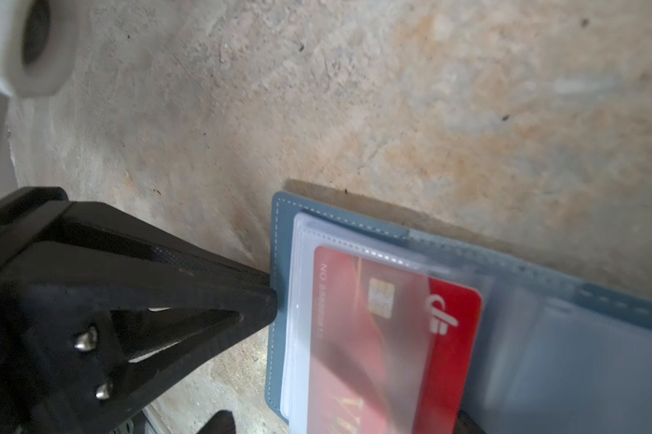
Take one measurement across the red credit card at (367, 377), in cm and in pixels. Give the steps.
Real size ≈ 5.4 cm
Opposite edges: (310, 365), (460, 399)
Apparent size = √((460 − 310)² + (399 − 365)²) = 154 px
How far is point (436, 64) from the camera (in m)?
0.083
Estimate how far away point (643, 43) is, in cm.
6.1
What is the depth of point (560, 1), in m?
0.067
